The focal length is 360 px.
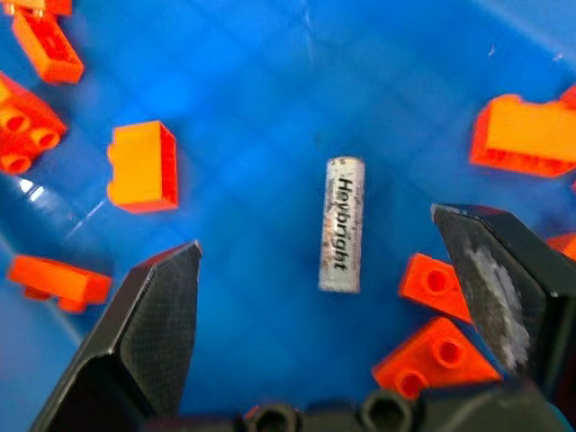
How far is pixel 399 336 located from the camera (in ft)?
0.418

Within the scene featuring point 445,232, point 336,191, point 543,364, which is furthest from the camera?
point 336,191

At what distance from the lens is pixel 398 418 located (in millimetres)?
53

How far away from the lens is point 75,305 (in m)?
0.127

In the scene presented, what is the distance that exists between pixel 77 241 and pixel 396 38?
159 millimetres

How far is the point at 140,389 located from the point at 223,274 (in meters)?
0.071

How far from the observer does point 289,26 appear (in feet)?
0.521

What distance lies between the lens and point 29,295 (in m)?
0.131

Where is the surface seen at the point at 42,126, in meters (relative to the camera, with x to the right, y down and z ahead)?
(-0.097, -0.036, 0.141)

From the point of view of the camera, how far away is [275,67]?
154 mm

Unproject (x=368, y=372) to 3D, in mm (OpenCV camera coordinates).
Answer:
(30, 56, 125)

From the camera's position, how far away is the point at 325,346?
0.420 ft

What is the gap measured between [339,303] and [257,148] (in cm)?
6.9

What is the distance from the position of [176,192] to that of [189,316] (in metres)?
0.063

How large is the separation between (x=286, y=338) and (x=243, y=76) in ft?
0.360

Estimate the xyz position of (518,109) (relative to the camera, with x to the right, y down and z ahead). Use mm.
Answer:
(86, -39, 129)

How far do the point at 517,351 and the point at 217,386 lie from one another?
0.096m

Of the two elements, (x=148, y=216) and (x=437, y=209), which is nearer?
(x=437, y=209)

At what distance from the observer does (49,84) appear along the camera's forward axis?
0.153 m

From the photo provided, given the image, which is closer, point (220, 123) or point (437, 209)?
point (437, 209)

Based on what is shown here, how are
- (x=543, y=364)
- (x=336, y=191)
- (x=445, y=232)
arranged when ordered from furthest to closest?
1. (x=336, y=191)
2. (x=445, y=232)
3. (x=543, y=364)

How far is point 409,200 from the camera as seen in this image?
5.49 inches

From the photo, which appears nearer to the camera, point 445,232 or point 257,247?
point 445,232
